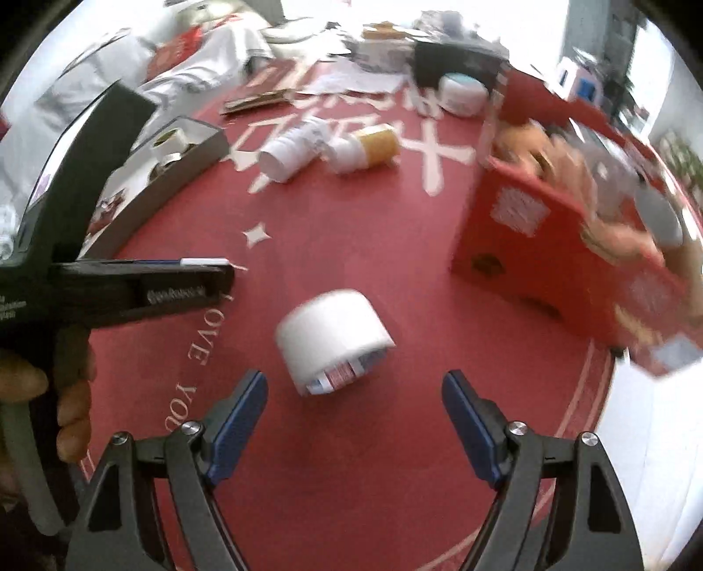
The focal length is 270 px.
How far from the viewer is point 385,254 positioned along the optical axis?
18.9 centimetres

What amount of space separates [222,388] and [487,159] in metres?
0.20

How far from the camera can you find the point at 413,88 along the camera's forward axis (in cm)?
31.6

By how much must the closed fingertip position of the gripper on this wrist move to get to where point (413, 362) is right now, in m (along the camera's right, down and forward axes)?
(0.034, 0.000, 0.026)

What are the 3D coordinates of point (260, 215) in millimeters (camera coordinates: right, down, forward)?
(-82, -74, 218)

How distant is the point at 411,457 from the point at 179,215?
296mm

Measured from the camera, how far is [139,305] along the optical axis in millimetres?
114

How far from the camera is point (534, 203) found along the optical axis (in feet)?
0.32

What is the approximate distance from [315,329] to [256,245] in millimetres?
121

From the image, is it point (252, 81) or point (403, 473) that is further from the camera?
point (252, 81)

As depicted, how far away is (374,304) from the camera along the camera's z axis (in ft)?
0.57

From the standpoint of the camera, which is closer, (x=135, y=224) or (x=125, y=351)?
(x=125, y=351)

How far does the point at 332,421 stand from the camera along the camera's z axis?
14.4 centimetres

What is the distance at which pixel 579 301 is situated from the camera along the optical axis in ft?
0.42

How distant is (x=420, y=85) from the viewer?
0.33 metres

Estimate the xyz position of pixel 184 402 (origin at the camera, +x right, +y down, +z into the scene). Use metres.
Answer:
(-0.118, 0.071, 0.151)

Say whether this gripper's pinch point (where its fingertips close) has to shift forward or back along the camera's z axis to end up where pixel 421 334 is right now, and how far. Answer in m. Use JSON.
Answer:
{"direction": "forward", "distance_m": 0.033}

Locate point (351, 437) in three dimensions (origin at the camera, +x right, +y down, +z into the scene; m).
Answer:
(-0.002, 0.077, 0.139)

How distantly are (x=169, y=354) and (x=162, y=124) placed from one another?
115.6 cm

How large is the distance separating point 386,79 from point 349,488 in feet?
1.74

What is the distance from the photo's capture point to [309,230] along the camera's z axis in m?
0.20

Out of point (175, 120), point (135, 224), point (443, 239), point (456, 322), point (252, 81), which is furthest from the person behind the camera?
point (252, 81)

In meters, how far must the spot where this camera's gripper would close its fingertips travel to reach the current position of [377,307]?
0.06

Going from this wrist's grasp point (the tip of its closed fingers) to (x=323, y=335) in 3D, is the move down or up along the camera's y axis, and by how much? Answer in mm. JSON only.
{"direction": "up", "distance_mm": 22}

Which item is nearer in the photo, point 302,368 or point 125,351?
point 302,368

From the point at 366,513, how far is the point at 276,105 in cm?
48.9

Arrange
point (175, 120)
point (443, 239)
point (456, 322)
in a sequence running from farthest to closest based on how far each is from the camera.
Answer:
point (175, 120) → point (443, 239) → point (456, 322)
